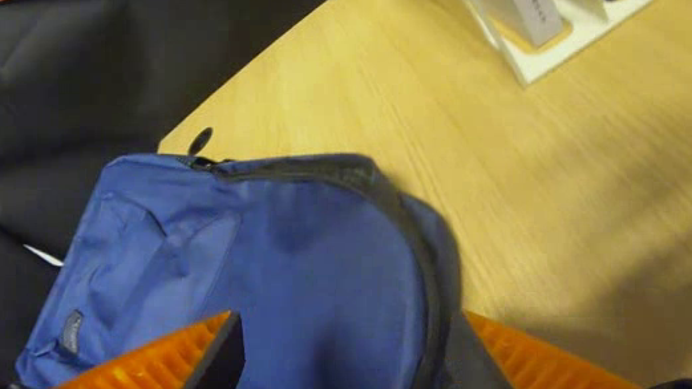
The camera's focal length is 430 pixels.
Q1. What's the difference between how far the point at (23, 4) is and how far the blue schoolbag at (268, 298) is from the camera? I need it in cm.
A1. 23.6 cm

Q2. Depth estimate for the wooden table at (680, 163), please. I need it in cm.
A2. 19.5 cm

Q3. What distance separates the point at (478, 233) from the camera? I need it in cm.
A3. 26.4 cm

Q4. How far apart, point to point, are the blue schoolbag at (268, 298) and the wooden table at (680, 163)? I need it in cm.
A4. 26.1 cm

Q5. The point at (179, 251) farther than the point at (623, 280) by? I need it in cm.
A5. 11.5 cm

Q6. I'd like the distance from the camera to the point at (129, 102). I need it in cm.
A6. 71.1 cm

Q7. What depth would a depth sensor at the camera report for the point at (632, 78)? I need it in cm.
A7. 24.0 cm

